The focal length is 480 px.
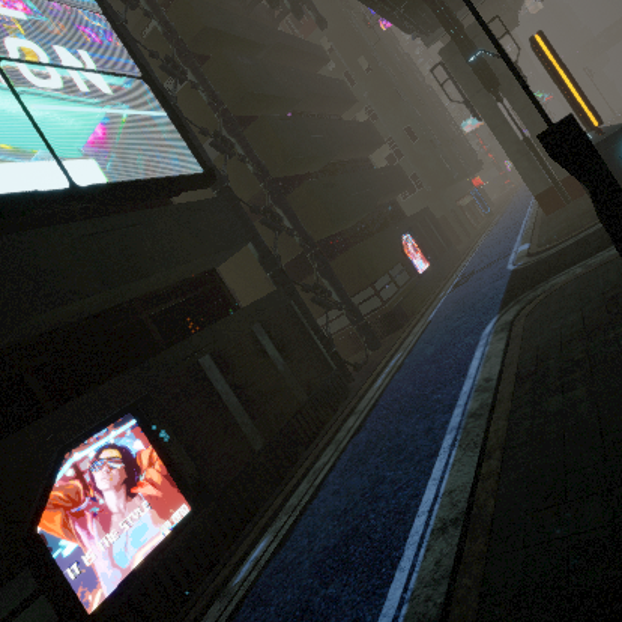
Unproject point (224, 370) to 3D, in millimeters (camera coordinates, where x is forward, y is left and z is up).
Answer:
(10535, 1758, -1180)

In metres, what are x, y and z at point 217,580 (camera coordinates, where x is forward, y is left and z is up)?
(8.11, 1.38, -4.06)

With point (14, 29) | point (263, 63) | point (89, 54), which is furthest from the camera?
point (263, 63)

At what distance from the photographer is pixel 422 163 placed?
1292 inches

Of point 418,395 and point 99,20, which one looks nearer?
point 418,395

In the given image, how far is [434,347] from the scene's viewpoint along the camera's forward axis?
12436mm

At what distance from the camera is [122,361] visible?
10590 millimetres

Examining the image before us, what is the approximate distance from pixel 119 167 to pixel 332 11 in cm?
2886

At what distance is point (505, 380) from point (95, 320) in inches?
321

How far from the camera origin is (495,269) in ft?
55.7

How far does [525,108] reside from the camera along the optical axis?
19.6 meters

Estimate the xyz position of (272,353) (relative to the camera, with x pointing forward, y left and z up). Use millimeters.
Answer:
(11840, 858, -958)

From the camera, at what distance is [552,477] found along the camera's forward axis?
16.2 feet

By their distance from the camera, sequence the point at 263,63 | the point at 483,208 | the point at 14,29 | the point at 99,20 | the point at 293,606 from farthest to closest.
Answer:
1. the point at 483,208
2. the point at 263,63
3. the point at 99,20
4. the point at 14,29
5. the point at 293,606

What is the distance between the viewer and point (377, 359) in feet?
50.3

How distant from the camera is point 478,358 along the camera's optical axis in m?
9.56

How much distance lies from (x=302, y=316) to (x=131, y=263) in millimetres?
4892

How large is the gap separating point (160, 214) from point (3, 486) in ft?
20.4

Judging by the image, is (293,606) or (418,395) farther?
(418,395)

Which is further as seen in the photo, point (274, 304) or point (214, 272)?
point (214, 272)

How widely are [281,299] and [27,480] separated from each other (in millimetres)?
7119

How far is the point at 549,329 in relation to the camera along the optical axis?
8482mm

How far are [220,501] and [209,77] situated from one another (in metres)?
15.2
